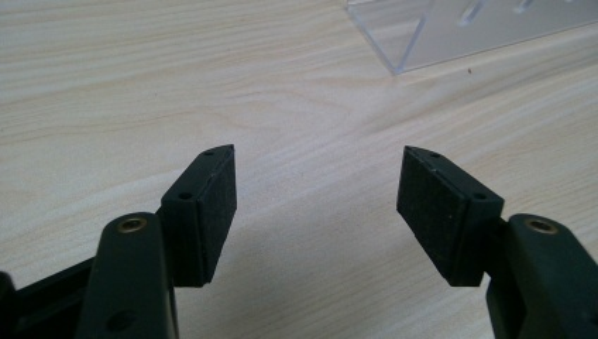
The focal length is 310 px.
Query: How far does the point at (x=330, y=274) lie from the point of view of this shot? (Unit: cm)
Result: roughly 12.8 centimeters
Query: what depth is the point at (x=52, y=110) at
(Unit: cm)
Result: roughly 15.2 centimeters
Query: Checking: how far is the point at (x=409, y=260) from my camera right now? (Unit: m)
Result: roughly 0.134 meters
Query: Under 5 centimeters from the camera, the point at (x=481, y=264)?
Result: no
